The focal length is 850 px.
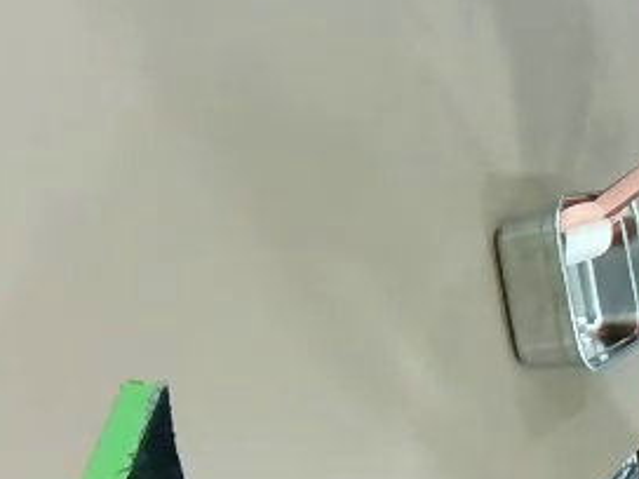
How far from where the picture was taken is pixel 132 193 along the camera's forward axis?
36.0 cm

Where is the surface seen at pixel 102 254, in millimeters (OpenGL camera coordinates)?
(-89, -7, -342)

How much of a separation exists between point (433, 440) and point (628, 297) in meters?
0.28

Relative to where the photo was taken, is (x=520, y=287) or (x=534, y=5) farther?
(x=534, y=5)

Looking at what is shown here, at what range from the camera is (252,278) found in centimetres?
40.9

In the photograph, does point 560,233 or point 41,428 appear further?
point 560,233

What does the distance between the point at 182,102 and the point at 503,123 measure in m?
0.33

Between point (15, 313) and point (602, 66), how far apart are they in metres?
0.72

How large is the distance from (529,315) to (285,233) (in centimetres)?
23.0

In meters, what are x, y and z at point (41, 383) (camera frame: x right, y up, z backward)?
(-0.105, -0.055, -0.309)

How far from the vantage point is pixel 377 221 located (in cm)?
49.6

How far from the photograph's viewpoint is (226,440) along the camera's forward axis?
37.8cm

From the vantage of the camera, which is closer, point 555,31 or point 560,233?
point 560,233

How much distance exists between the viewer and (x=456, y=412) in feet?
1.73

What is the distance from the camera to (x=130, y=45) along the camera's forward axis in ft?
1.22

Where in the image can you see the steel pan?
(579, 294)

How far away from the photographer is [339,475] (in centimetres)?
43.0

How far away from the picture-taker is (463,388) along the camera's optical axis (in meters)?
0.54
